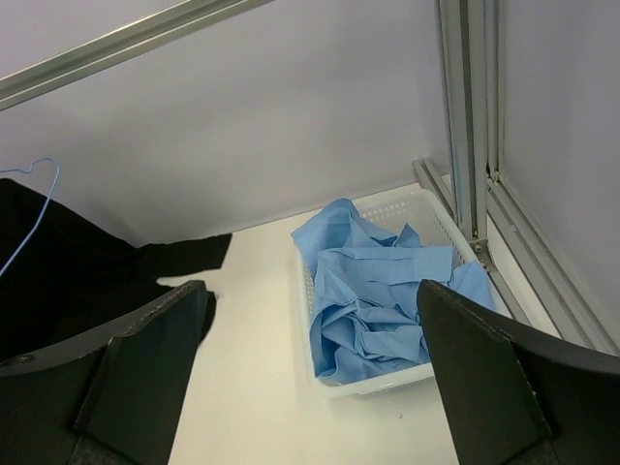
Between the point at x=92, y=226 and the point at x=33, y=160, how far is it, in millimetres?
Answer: Just about 187 mm.
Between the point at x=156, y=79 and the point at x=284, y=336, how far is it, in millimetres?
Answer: Just about 545 mm.
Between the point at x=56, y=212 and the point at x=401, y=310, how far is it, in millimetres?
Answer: Just about 740 mm.
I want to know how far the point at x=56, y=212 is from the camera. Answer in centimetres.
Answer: Roughly 80.3 cm.
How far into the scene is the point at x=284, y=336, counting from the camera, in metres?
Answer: 0.676 m, roughly.
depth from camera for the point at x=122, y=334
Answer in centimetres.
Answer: I'd say 8.9 cm.
